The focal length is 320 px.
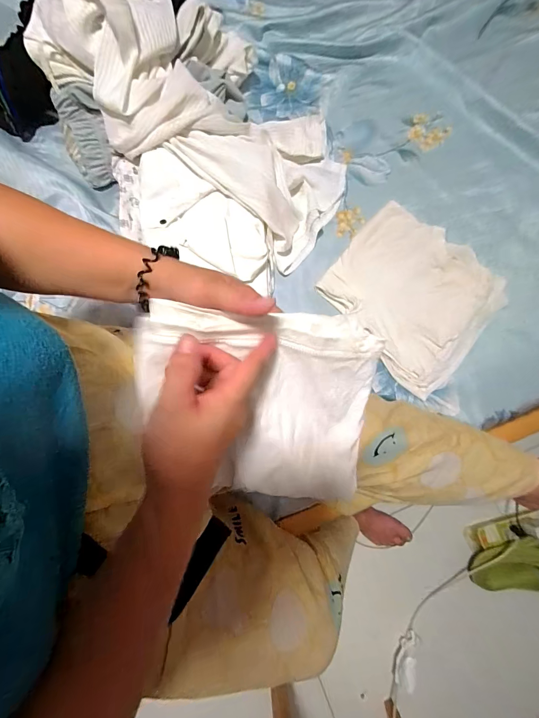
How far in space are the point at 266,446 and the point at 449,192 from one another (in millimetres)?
614

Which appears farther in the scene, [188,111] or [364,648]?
[364,648]

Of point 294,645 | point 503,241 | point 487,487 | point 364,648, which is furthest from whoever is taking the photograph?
point 364,648

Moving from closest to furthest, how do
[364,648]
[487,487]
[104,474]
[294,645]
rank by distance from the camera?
1. [104,474]
2. [294,645]
3. [487,487]
4. [364,648]

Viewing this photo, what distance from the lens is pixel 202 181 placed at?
54.3 cm

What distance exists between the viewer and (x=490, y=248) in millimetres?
598

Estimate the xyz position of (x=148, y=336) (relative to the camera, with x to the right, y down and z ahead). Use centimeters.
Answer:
(-10.5, -2.0, 27.7)

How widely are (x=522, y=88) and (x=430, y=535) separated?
1.06 m

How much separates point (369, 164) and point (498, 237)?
282 millimetres

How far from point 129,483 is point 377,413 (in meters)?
0.29

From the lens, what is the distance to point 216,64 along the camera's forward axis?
1.969ft

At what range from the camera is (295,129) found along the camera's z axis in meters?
0.60

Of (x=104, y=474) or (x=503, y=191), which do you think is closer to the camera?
(x=104, y=474)

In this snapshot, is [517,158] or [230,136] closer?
[230,136]

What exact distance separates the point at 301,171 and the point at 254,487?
55.9 centimetres

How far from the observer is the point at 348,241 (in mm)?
586

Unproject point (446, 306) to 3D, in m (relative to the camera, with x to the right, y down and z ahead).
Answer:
(0.305, -0.090, 0.547)

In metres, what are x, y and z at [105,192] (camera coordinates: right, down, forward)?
(-0.304, -0.309, 0.592)

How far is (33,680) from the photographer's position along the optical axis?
191 millimetres

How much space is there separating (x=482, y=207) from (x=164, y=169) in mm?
591

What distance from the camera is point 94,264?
277 millimetres

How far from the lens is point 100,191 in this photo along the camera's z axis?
59.1cm

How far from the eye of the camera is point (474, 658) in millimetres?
956
